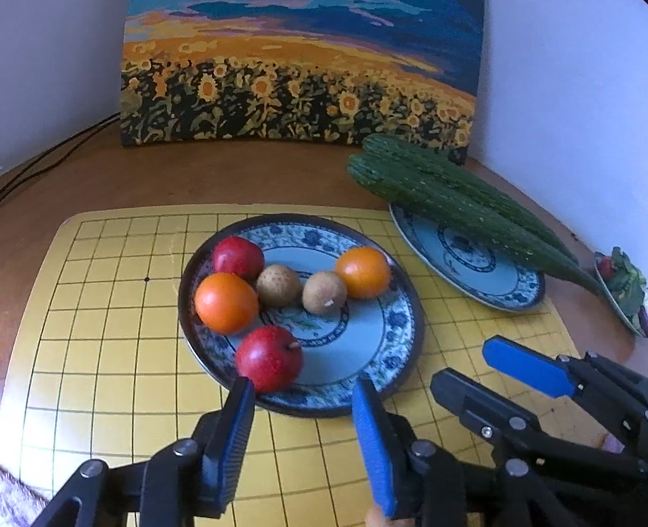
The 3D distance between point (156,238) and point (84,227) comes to 2.8in.
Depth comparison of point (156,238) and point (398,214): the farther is point (398,214).
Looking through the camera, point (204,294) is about 6.0in away.
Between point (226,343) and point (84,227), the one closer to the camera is point (226,343).
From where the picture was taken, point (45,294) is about 6.1in away.
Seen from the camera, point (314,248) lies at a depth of 9.1in.
